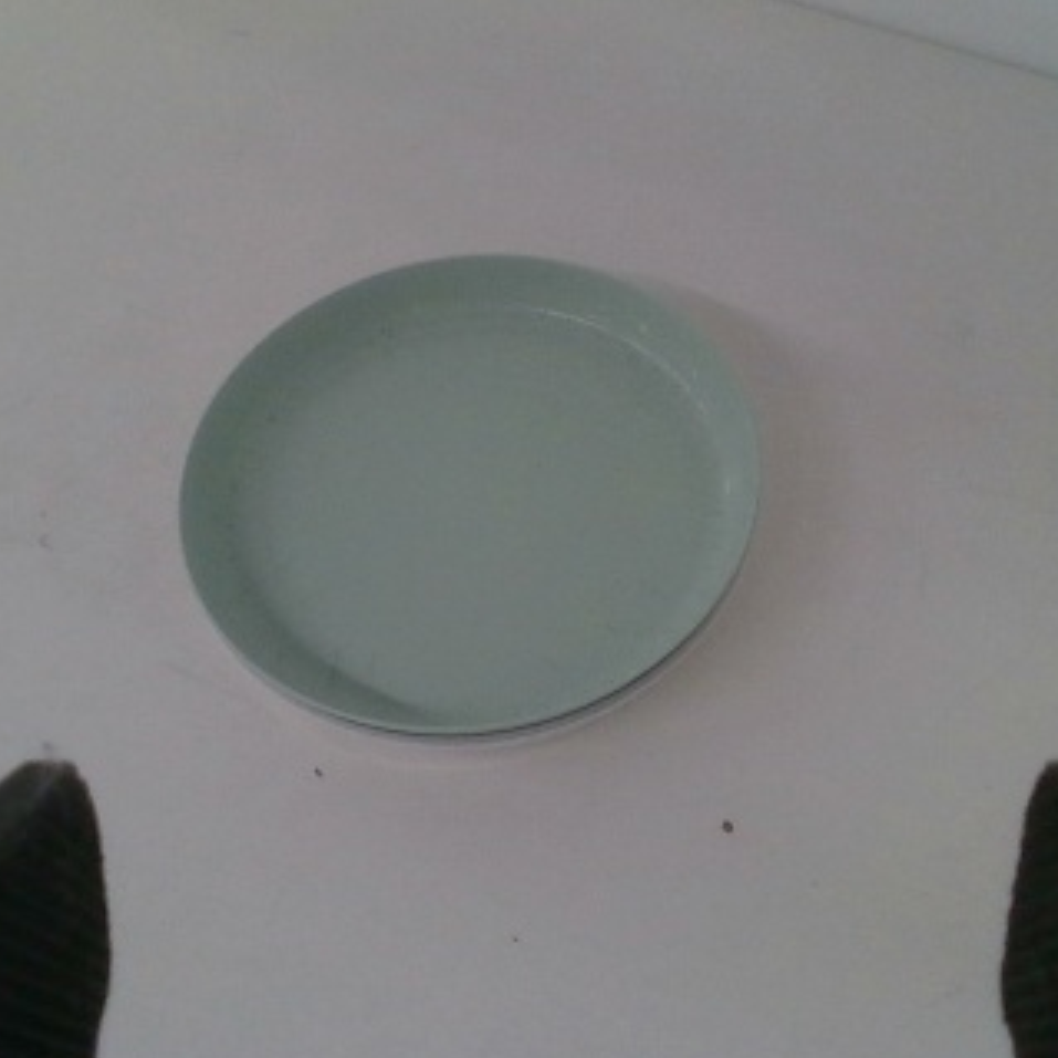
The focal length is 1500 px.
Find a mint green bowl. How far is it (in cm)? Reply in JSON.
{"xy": [472, 465], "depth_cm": 50.3}
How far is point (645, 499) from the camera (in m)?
0.489
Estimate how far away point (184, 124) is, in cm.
61.1
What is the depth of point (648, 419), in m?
0.507
